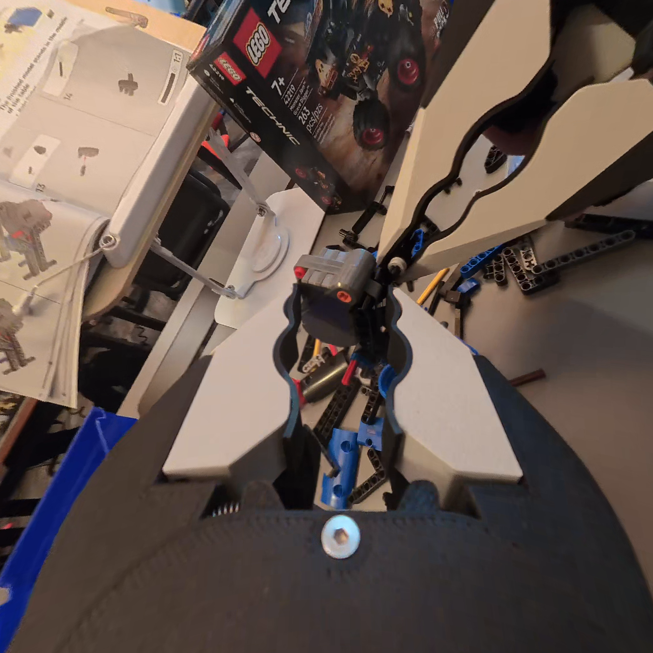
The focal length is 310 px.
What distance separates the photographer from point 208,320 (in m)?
0.50

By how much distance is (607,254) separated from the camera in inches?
7.27

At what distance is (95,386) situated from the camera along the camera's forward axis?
1.96m

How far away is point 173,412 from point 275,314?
4.7cm

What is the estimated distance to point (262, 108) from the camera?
26.2 cm

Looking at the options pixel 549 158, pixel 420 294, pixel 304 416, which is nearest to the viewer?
pixel 549 158

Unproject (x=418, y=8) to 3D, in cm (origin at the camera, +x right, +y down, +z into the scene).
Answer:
(9.8, -33.3, 31.4)

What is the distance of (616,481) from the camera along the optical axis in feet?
0.49

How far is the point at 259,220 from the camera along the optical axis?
1.634 ft

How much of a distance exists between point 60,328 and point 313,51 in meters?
0.32

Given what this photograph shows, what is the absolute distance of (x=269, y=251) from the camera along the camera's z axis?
0.43 metres

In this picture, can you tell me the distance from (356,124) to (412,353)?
0.973 feet

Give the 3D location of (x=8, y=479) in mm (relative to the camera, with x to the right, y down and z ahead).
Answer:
(-1636, 791, 1712)

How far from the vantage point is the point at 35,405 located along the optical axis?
4.916 ft

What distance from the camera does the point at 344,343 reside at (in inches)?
5.85

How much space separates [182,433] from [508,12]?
0.15 meters

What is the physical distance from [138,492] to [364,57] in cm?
37.2

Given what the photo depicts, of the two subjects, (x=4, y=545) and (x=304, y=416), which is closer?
(x=304, y=416)

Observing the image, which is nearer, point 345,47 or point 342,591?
point 342,591

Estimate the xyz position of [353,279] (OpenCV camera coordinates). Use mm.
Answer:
(11, -19, 124)

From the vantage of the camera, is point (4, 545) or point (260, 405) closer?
point (260, 405)

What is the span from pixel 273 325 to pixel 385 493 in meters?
0.18

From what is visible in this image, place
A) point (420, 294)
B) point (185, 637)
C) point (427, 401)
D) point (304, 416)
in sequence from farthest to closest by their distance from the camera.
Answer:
point (304, 416)
point (420, 294)
point (427, 401)
point (185, 637)
